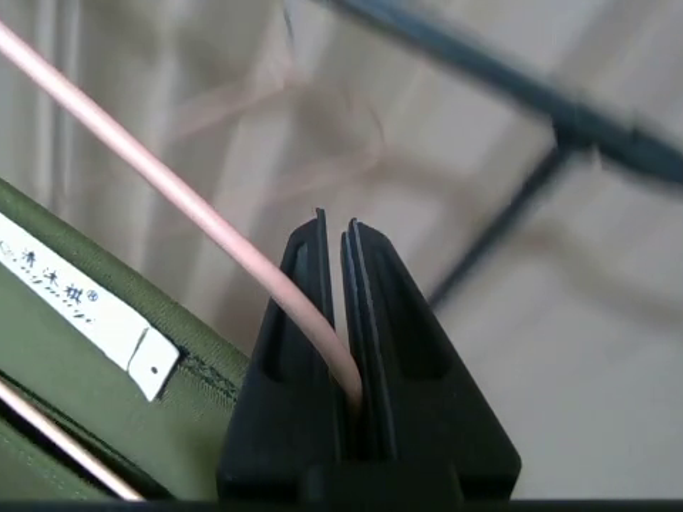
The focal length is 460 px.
A string stretched from the spot at [470, 127] to the spot at [73, 32] would measure 56.4 centimetres.
The spot at [326, 73] is at a depth of 58.5 centimetres.
Along the camera's viewing axis, the spot at [470, 127] is 57.9 centimetres out.
The spot at [478, 132] appears at a camera distance of 58.3 centimetres.
